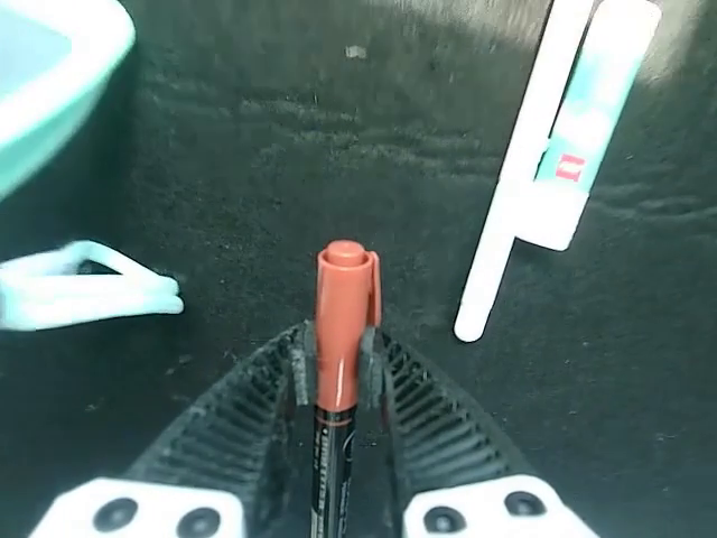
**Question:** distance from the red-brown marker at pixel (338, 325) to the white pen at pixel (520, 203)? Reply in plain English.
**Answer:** The Euclidean distance from the red-brown marker at pixel (338, 325) to the white pen at pixel (520, 203) measures 11.5 centimeters.

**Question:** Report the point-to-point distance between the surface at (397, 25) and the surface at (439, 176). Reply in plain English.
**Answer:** A string stretched from the surface at (397, 25) to the surface at (439, 176) would measure 6.1 centimeters.

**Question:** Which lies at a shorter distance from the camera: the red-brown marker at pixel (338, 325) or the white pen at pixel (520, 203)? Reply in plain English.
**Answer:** Of the red-brown marker at pixel (338, 325) and the white pen at pixel (520, 203), the shallower in depth is the red-brown marker.

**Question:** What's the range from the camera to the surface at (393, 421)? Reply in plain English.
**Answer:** In camera coordinates, the surface at (393, 421) has a depth of 10.0 centimeters.

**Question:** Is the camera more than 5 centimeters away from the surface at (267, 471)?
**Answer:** Yes

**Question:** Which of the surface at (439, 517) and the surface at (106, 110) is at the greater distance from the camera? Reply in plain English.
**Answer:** Of the surface at (439, 517) and the surface at (106, 110), the camera is farther from the surface at (106, 110).

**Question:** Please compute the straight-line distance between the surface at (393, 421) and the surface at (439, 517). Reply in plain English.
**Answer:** A string stretched from the surface at (393, 421) to the surface at (439, 517) would measure 2.6 centimeters.

